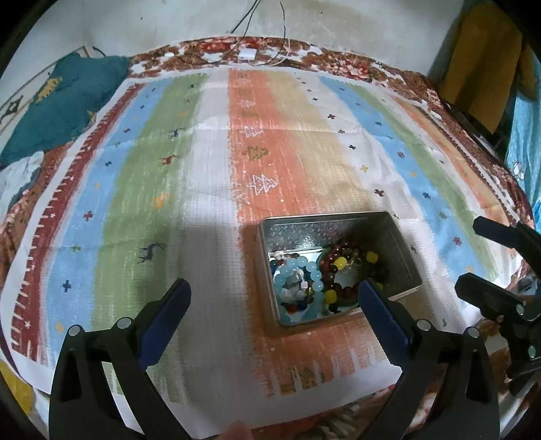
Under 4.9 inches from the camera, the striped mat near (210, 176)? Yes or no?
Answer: no
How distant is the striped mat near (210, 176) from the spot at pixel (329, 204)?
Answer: 6.7 inches
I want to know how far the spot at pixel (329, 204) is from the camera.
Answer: 10.9 inches
